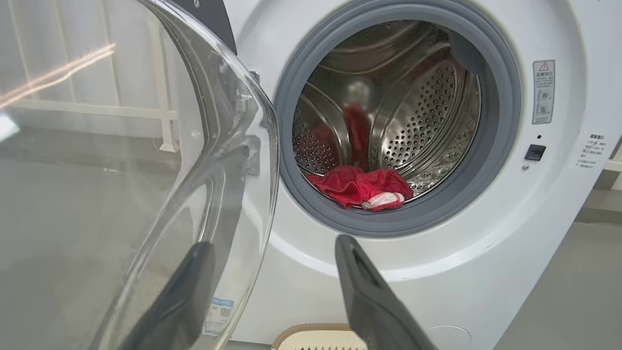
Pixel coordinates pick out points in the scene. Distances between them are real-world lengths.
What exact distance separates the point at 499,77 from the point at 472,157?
0.384 ft

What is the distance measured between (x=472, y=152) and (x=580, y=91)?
0.137 m

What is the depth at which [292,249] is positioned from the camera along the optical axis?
505 mm

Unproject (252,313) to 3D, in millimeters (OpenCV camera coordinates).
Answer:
(-106, 249, 551)

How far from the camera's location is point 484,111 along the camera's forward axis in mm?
448

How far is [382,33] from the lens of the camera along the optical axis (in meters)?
0.624

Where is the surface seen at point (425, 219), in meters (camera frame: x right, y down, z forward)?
(0.168, 0.067, 0.489)

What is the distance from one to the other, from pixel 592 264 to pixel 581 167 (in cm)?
80.0

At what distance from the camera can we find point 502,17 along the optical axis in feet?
1.232

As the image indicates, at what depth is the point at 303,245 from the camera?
0.507 meters

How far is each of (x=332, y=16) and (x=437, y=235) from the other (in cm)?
34.8

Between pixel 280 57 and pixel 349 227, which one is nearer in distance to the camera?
pixel 280 57

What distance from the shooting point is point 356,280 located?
85 millimetres

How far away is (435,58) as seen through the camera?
0.691 m

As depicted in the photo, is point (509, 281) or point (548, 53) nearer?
point (548, 53)

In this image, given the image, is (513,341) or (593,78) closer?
(593,78)

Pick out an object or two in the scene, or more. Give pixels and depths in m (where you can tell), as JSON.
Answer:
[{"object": "grey rubber ring", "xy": [500, 126]}, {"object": "grey floor", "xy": [612, 325], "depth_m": 0.777}, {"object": "perforated steel drum", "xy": [426, 107], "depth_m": 0.744}, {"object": "white box-shaped front-loader washing machine", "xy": [450, 274], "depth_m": 0.515}]

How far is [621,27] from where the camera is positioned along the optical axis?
36.5 cm
